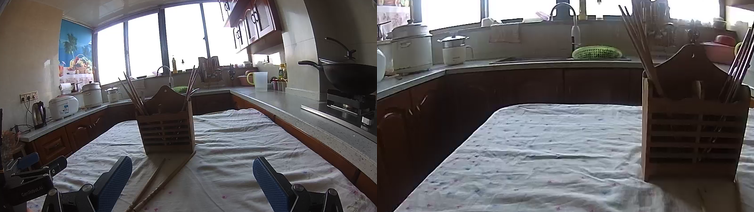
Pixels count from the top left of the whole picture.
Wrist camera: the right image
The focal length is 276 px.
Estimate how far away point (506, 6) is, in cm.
201.4
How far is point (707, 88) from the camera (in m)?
0.372
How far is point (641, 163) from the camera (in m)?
0.396
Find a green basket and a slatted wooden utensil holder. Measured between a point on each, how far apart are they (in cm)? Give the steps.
Green basket: at (597, 53), depth ≈ 150.1 cm
Slatted wooden utensil holder: at (693, 133), depth ≈ 34.2 cm
Offset across the image ≈ 47.4 cm
Depth offset = 150.1 - 34.2 = 115.9 cm
Total distance = √(offset across the image² + depth offset²) = √(47.4² + 115.9²) = 125.2 cm
